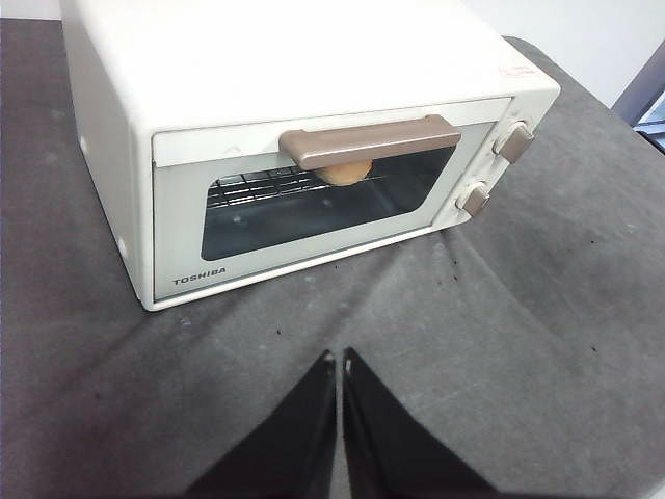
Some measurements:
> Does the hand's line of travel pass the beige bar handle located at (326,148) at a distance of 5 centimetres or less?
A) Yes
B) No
A) Yes
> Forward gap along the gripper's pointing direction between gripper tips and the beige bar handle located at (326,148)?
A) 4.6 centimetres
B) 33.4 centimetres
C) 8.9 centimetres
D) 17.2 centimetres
D) 17.2 centimetres
